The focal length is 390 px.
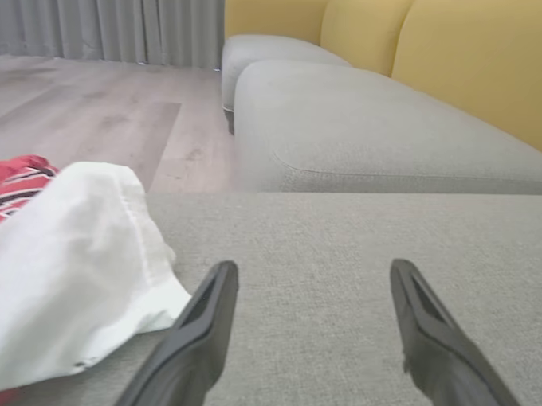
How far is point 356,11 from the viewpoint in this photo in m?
1.97

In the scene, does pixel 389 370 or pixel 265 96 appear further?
pixel 265 96

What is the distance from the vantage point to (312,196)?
37.4 centimetres

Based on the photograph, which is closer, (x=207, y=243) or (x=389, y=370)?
(x=389, y=370)

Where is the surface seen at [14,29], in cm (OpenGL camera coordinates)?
(-194.5, 131.6, -324.2)

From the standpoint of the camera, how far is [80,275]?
180 mm

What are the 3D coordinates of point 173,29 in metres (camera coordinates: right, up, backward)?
(-0.777, 1.394, -3.372)

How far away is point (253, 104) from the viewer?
0.93 metres

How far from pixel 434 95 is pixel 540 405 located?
4.005 ft

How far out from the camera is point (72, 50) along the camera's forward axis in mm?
3342

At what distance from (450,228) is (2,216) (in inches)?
11.87

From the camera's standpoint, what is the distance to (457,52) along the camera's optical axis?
111.8cm

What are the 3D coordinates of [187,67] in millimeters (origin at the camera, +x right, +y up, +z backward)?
(-687, 1134, -3478)

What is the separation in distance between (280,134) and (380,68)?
1.16 metres

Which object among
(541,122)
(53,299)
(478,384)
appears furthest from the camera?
(541,122)

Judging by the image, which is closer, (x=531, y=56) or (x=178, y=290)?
(x=178, y=290)

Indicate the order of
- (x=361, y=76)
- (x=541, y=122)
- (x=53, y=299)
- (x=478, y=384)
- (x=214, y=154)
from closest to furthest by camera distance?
(x=478, y=384), (x=53, y=299), (x=541, y=122), (x=361, y=76), (x=214, y=154)

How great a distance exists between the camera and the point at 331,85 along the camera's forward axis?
0.99m

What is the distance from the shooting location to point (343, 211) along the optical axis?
33.6cm

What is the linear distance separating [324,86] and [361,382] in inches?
35.46

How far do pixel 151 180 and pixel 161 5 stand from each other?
2.53 metres

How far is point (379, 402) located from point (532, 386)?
0.08 metres

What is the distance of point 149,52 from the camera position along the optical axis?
11.230ft
